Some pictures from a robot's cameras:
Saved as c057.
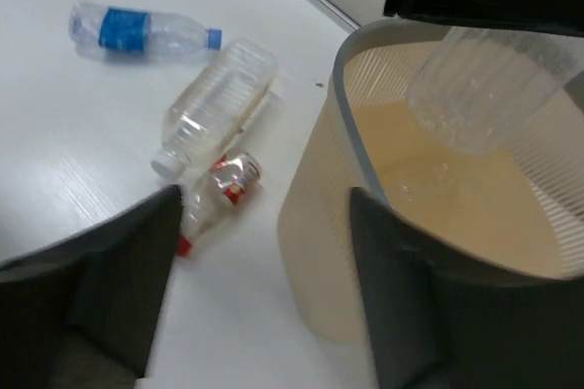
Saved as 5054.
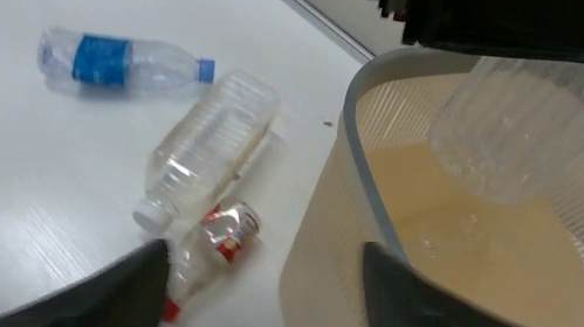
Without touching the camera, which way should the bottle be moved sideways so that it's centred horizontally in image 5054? right
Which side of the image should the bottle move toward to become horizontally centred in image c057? right
